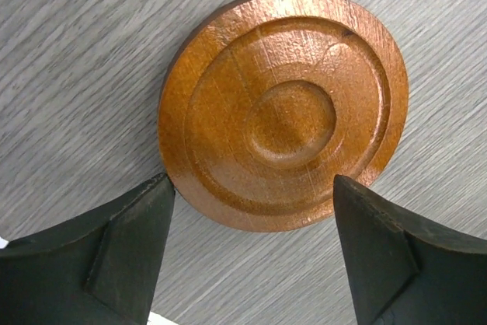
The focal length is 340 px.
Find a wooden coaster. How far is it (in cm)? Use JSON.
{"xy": [282, 113], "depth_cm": 14.4}
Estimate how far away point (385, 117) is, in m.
0.152
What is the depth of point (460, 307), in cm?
5.9
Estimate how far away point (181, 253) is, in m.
0.174
